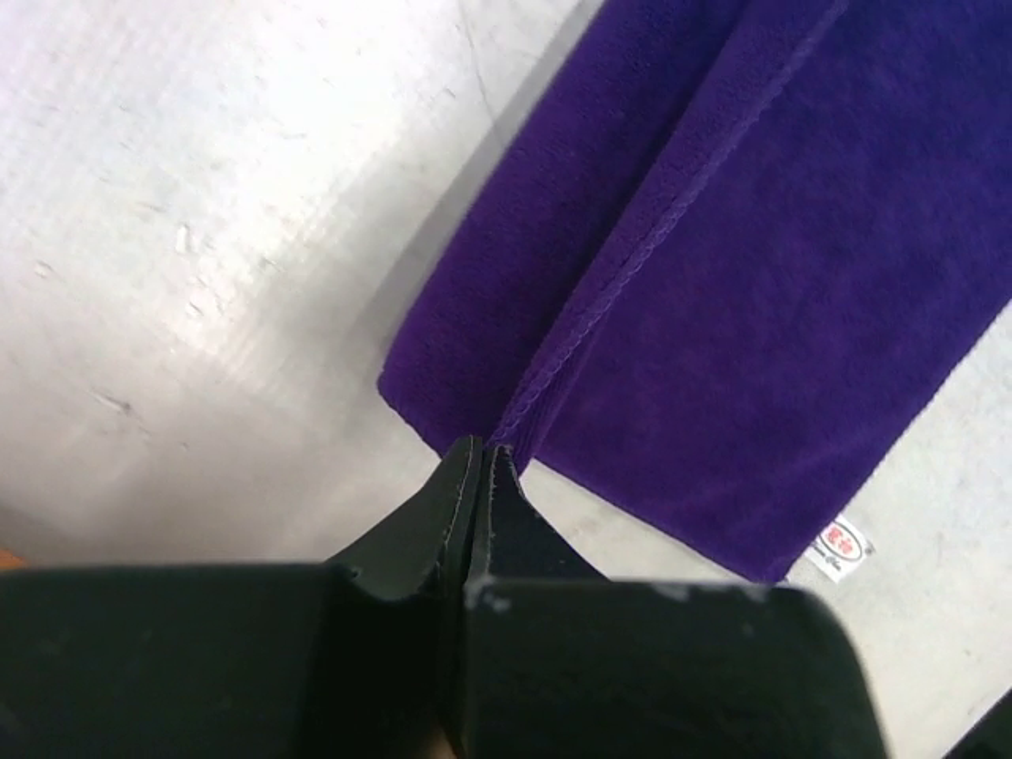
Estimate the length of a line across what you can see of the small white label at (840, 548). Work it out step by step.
True size ≈ 2.3 cm
Endpoints: (821, 568), (858, 531)
Size in the image = sqrt((858 - 821)^2 + (568 - 531)^2) = 52 px
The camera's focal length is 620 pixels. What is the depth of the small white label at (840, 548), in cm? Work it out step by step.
Distance from the camera = focal length * true size / size in the image = 620 * 2.3 / 52 = 27.4 cm
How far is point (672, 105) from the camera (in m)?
0.187
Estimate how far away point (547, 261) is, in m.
0.200
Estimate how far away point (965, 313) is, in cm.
24.0
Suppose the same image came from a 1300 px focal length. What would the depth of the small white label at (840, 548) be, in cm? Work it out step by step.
Distance from the camera = focal length * true size / size in the image = 1300 * 2.3 / 52 = 57.5 cm
